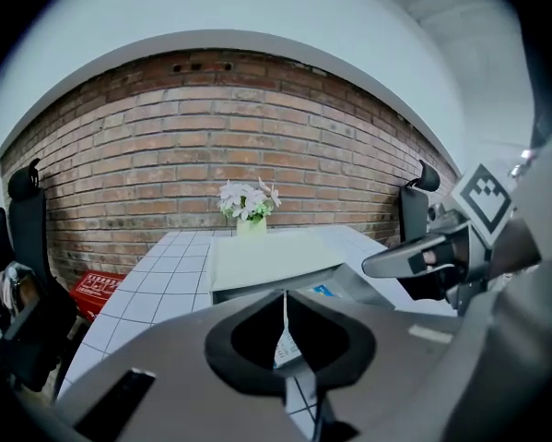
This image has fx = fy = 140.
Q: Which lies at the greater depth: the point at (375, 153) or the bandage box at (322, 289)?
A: The point at (375, 153)
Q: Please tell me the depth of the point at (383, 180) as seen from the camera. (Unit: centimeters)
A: 66.9cm
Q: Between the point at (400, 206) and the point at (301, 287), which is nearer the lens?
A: The point at (301, 287)
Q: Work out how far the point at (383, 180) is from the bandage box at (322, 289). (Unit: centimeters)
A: 78.7cm
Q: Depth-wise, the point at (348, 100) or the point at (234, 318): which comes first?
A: The point at (234, 318)
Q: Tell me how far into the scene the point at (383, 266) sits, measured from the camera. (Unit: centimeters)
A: 12.8cm
